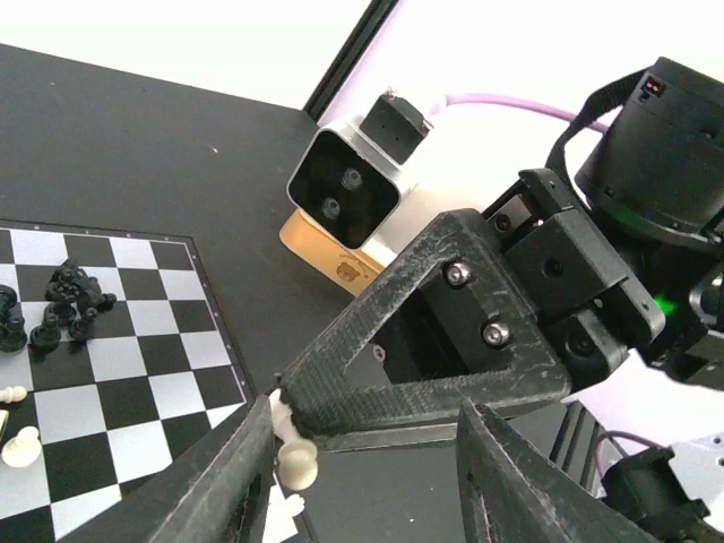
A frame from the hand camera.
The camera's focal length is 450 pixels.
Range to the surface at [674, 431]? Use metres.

0.665 m

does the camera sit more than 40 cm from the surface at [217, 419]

No

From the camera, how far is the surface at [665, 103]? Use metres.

0.159 m

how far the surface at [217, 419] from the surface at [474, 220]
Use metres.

0.240 m

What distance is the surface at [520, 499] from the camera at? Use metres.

0.062 m

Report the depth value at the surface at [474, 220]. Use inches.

5.8 in

